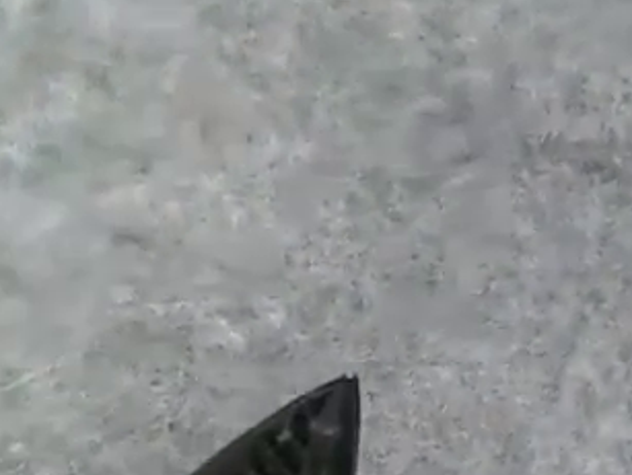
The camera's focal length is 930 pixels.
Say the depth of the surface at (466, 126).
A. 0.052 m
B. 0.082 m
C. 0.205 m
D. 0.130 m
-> C
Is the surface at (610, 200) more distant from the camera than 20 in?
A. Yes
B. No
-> B
